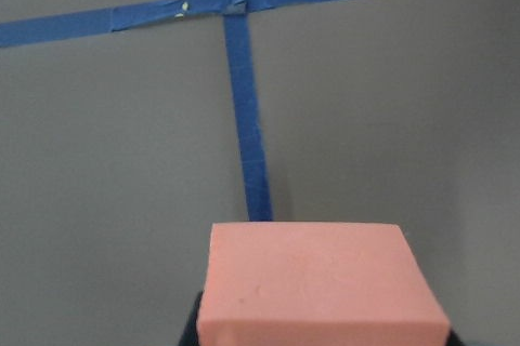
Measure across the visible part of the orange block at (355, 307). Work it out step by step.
Physical span ≈ 6.0 cm
Opposite edges: (200, 307), (440, 307)
Span in pixels = 440 − 200 = 240 px
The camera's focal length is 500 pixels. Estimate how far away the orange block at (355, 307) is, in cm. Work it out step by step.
Distance = focal length × physical span ÷ span in pixels = 500 × 6.0 ÷ 240 = 12.5 cm
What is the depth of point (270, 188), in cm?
20.6
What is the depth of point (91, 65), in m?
0.205
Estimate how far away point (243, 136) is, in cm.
20.5
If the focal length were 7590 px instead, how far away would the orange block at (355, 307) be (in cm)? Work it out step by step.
Distance = focal length × physical span ÷ span in pixels = 7590 × 6.0 ÷ 240 = 189.8 cm
